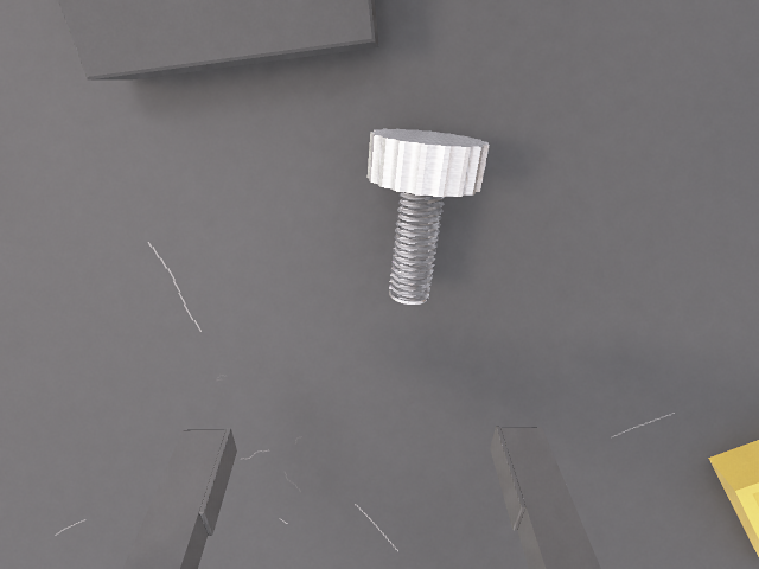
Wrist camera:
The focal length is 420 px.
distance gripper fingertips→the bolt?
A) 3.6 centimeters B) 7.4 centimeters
B
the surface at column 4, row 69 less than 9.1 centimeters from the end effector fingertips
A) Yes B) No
B
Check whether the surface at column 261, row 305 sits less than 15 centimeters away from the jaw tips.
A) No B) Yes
B
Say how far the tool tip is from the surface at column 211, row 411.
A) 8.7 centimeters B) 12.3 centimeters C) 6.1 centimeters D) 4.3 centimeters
B
